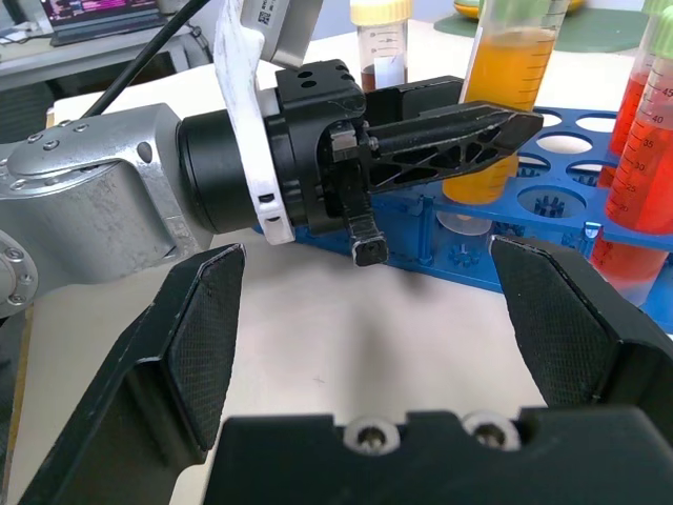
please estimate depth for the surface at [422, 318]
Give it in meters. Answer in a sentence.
Along the camera's viewing axis, the surface at [422, 318] is 0.193m out.
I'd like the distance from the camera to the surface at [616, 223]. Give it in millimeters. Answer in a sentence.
From the lens, the surface at [616, 223] is about 162mm away.
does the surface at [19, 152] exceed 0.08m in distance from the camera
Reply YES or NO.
YES
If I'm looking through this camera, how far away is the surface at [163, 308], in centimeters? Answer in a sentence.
In camera coordinates, the surface at [163, 308] has a depth of 7.0cm.
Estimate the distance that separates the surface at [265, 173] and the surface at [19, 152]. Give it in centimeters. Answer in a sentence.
A straight line from the surface at [265, 173] to the surface at [19, 152] would be 8.7cm long.
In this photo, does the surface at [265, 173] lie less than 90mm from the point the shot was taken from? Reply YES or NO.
NO
